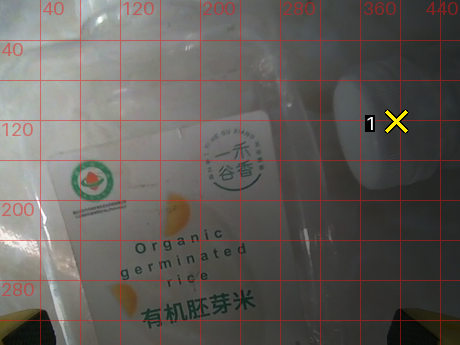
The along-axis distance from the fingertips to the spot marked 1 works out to 35 mm.
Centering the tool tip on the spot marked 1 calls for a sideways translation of 53 mm to the right.
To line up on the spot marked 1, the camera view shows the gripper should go up.
